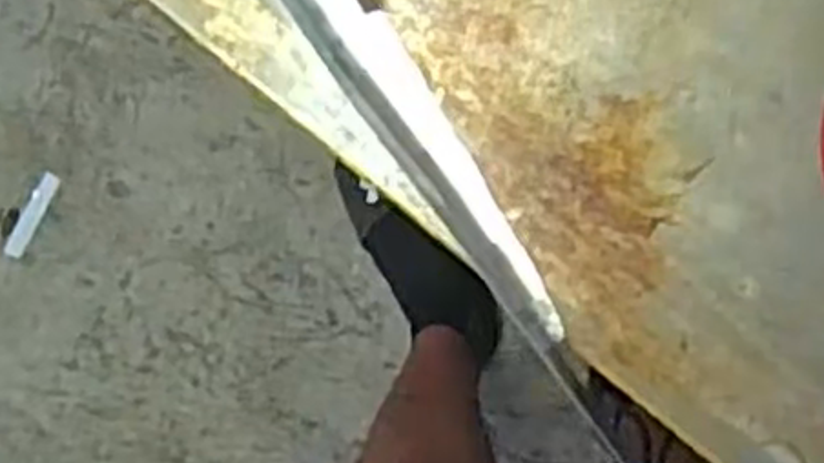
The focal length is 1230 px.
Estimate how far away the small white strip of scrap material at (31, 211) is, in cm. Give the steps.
Endpoints: (53, 173), (8, 259)
Physical size ≈ 10.6 cm
Size in the image = sqrt((53 - 8)^2 + (259 - 173)^2) = 97 px
Distance = focal length * physical size / size in the image = 1230 * 10.6 / 97 = 134.4 cm
